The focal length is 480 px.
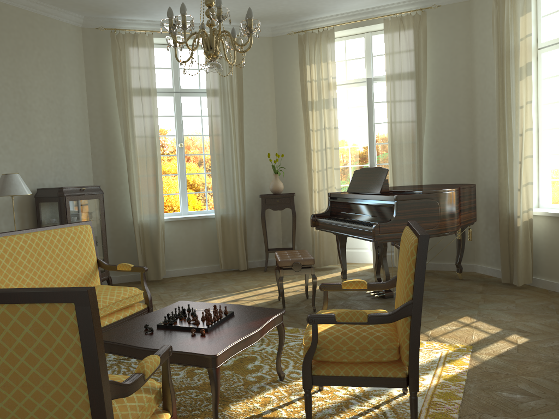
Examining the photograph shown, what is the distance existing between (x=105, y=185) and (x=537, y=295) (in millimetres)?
5489

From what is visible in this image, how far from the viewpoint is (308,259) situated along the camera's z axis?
15.9ft

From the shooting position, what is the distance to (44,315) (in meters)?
1.52

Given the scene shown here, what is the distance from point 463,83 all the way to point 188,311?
482 centimetres

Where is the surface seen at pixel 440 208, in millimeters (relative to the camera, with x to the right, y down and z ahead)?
(1561, -13, 4685)

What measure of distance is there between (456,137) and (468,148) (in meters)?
0.21

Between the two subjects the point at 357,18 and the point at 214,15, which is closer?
the point at 214,15

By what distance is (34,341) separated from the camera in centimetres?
154

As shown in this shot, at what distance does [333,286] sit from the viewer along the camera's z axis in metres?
3.06

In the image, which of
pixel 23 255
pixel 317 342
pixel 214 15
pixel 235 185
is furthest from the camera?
pixel 235 185

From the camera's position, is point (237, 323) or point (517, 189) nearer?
point (237, 323)

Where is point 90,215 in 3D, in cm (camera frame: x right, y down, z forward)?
(-228, 7, 586)

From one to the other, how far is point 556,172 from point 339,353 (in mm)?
4314

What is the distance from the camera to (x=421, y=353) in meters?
3.65

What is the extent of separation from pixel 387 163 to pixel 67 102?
172 inches

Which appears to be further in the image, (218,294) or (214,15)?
(218,294)

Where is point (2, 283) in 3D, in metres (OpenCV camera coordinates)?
(-1.92, 0.51, 3.36)

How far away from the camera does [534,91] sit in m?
5.62

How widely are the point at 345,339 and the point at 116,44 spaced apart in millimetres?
5477

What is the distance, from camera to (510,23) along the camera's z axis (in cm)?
537

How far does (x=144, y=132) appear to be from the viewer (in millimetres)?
6593

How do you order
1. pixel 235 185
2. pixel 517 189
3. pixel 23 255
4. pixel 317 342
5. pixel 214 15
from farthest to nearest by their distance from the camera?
pixel 235 185 > pixel 517 189 > pixel 23 255 > pixel 214 15 > pixel 317 342

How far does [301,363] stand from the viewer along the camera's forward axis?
3.59 meters
